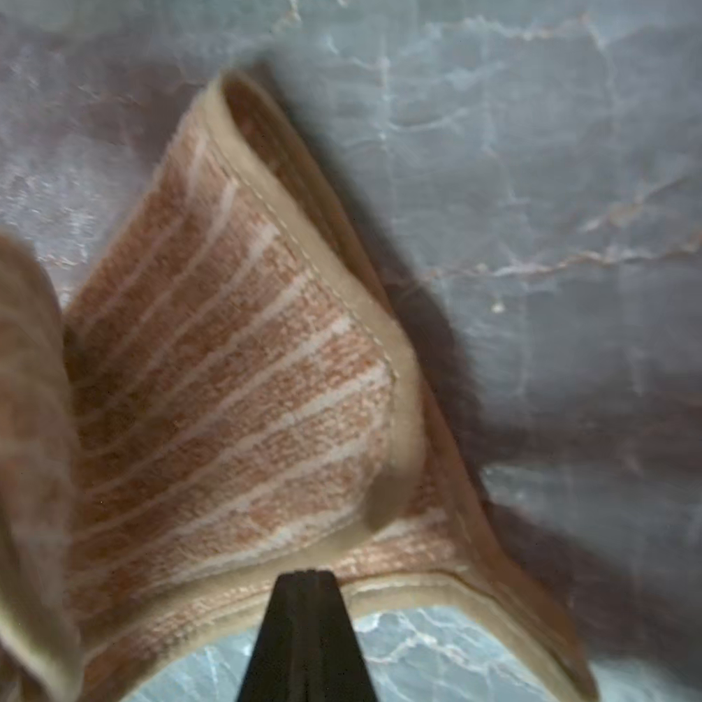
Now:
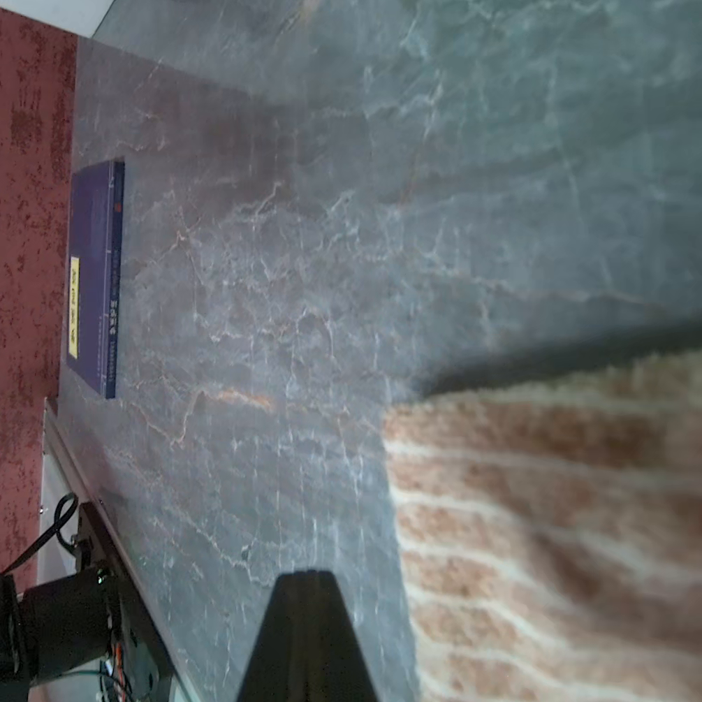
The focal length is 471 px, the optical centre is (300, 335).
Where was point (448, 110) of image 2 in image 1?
out of view
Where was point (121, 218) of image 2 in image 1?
out of view
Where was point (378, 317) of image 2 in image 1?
[60, 158]
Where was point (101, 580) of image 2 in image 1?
out of view
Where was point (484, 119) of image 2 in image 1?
out of view
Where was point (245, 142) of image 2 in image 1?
out of view
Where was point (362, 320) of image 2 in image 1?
[50, 166]
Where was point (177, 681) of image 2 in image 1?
out of view
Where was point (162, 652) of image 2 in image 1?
out of view
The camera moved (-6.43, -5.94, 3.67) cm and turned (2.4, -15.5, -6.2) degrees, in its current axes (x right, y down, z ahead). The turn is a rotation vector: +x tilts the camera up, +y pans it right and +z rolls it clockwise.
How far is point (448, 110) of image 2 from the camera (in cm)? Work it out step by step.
Same point in image 1: out of view, so can't triangulate
Estimated depth ≈ 15.1 cm
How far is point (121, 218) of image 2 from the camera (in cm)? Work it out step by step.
Same point in image 1: out of view, so can't triangulate
Estimated depth ≈ 38.5 cm
